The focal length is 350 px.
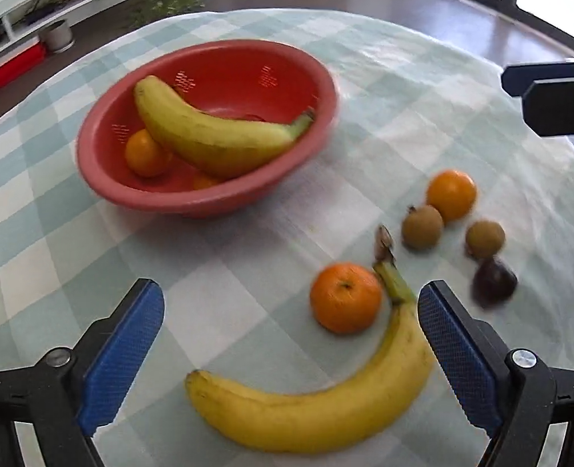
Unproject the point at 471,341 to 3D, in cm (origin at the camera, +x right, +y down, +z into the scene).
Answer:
(4.8, 2.9, 8.0)

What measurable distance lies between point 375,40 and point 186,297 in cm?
37.2

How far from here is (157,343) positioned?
197 mm

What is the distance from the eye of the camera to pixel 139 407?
175mm

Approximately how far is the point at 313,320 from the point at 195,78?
0.779 ft

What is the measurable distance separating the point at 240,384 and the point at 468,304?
0.473 ft

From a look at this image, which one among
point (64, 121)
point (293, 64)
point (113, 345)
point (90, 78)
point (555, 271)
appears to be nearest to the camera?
point (113, 345)

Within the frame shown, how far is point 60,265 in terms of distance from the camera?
0.226 metres

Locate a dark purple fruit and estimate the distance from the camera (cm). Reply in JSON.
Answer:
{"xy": [494, 280], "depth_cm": 18.6}

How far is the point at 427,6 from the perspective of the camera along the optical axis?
1564mm

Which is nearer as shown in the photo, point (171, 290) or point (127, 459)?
point (127, 459)

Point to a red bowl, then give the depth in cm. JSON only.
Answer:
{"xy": [210, 197], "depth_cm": 18.2}

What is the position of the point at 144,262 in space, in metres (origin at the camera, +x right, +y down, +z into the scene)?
(-0.097, 0.022, 0.229)

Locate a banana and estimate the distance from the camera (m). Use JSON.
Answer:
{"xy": [215, 142], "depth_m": 0.199}

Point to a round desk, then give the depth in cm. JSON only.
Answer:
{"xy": [32, 188], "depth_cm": 27.2}

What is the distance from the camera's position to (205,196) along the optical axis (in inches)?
7.18

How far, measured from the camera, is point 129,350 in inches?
3.44

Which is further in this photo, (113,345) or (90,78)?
(90,78)

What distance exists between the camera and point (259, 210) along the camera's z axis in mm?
248

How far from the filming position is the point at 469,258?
0.218m

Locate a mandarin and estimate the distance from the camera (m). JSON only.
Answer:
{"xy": [345, 297], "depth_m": 0.181}

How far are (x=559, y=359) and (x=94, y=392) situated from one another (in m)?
0.242
